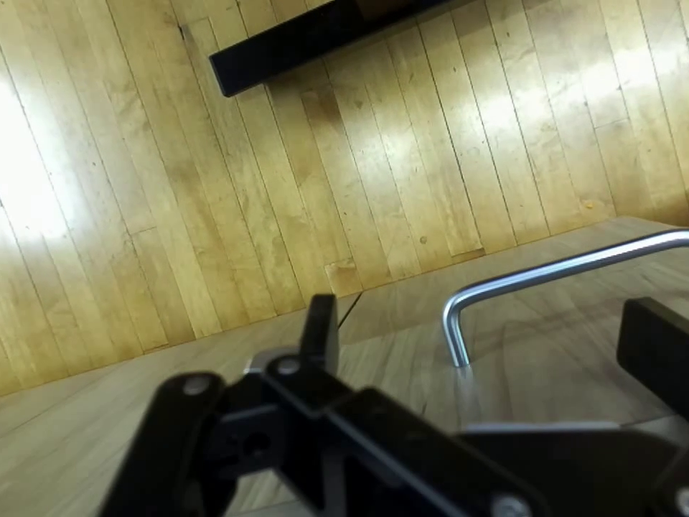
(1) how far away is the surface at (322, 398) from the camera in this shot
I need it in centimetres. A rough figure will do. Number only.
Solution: 10
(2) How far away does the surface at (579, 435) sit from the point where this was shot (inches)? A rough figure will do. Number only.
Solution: 4
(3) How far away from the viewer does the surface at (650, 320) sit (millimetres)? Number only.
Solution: 137
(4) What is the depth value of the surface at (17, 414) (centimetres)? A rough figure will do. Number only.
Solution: 83
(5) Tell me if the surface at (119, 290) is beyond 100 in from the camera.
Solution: No.
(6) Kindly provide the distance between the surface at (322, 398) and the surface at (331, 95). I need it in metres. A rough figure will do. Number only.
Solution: 0.90
